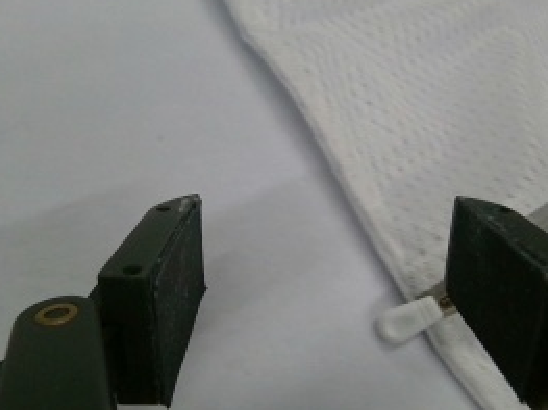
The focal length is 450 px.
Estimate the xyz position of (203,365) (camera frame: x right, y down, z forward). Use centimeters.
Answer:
(-1.9, 4.4, 12.1)

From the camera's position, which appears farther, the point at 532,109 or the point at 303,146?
the point at 532,109

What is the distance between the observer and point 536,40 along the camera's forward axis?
0.251m

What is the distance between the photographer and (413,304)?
0.490 ft

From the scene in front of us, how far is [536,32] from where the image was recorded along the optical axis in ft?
0.836

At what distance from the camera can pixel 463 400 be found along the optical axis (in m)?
0.141

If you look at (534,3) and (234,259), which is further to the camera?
(534,3)

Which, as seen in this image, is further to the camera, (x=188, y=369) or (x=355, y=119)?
(x=355, y=119)

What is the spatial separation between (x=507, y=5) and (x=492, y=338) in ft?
0.782

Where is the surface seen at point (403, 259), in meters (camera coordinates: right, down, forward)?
(0.045, 0.019, 0.156)

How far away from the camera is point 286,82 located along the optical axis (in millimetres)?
174

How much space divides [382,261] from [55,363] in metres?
0.116

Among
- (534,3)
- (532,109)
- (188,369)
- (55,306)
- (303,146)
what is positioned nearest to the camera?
(55,306)

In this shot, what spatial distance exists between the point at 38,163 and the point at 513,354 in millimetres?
126

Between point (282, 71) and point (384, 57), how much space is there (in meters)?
0.052

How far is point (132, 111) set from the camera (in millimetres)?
147

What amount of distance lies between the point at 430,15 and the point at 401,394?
0.172 meters

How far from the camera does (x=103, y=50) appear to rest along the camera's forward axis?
0.153 m

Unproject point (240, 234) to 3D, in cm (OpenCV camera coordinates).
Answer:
(-1.0, 0.9, 14.1)

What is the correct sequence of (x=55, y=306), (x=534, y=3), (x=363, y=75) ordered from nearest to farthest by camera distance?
1. (x=55, y=306)
2. (x=363, y=75)
3. (x=534, y=3)

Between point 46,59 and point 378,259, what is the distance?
0.125 metres

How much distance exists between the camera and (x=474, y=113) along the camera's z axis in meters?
0.203

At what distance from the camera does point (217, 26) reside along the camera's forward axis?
6.86 inches
